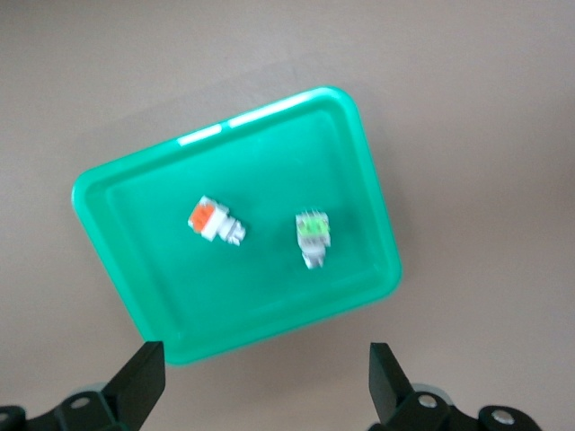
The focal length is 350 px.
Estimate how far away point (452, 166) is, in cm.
42.9
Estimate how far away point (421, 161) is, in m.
0.426
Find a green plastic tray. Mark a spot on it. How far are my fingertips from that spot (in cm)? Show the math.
Where the fingertips would meet: at (268, 350), depth ≈ 16.4 cm
Green plastic tray: at (292, 156), depth ≈ 41.4 cm
Ahead = object depth - fingertip depth = 41.4 - 16.4 = 25.0 cm
Right of the fingertips ≈ 1.3 cm
Down from the fingertips ≈ -13.7 cm
Total distance = √(ahead² + right² + down²) = √(25.0² + 1.3² + (-13.7)²) = 28.5 cm
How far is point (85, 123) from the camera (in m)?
0.392
